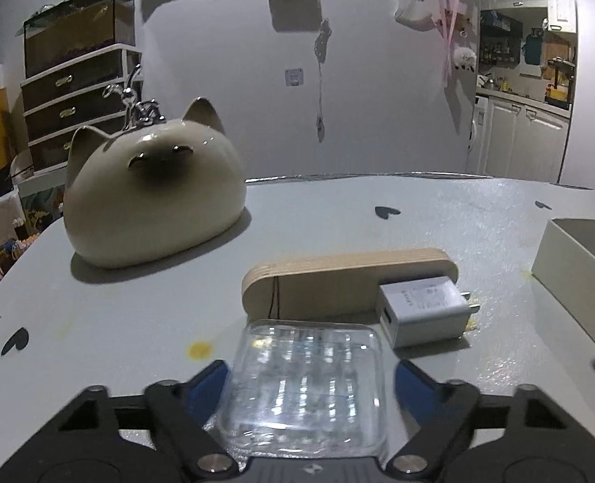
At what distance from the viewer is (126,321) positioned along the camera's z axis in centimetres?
19.7

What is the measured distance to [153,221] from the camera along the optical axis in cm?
24.0

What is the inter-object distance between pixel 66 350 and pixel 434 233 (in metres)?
0.314

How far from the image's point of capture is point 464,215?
328 mm

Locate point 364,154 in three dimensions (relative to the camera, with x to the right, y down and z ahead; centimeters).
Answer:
(22.5, -30.4, 110.2)

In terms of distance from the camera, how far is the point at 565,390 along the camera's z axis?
0.425 ft

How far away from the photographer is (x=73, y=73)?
0.636 metres

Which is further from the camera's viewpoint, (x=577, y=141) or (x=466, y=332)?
(x=577, y=141)

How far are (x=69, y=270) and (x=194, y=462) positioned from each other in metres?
0.279

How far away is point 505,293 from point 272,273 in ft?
0.567

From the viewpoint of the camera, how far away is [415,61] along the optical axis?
3.139 ft

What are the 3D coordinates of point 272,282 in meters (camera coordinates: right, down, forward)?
(-0.013, 0.022, 0.179)

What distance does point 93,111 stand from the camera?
2.300 ft

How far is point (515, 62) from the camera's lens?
2.246 meters

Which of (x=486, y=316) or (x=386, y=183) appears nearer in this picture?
(x=486, y=316)

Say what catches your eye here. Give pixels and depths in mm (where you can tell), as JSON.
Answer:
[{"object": "white box", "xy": [579, 255], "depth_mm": 175}, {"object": "clear plastic case", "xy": [308, 383]}, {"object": "wooden oval block", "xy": [339, 276], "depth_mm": 183}, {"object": "white charger plug", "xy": [424, 309], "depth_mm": 166}]

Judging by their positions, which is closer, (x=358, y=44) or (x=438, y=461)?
(x=438, y=461)

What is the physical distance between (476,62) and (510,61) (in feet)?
7.249
